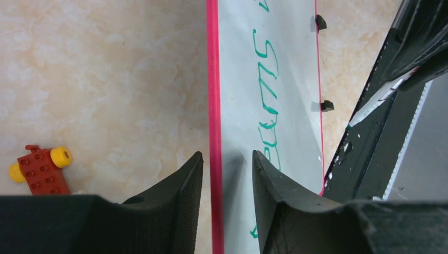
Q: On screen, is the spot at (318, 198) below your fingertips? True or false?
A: True.
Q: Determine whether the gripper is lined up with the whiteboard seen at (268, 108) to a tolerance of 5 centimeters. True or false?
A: True.
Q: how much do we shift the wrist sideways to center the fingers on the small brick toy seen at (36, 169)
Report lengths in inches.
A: 9.4 inches left.
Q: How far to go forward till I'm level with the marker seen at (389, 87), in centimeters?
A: 6.8 centimeters.
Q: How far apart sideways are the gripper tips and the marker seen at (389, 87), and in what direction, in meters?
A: 0.137 meters right.
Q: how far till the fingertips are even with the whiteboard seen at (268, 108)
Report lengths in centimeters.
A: 5.5 centimeters.
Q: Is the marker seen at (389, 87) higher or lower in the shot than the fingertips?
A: Higher.
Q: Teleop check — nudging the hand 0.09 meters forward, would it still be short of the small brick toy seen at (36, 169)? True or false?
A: False.
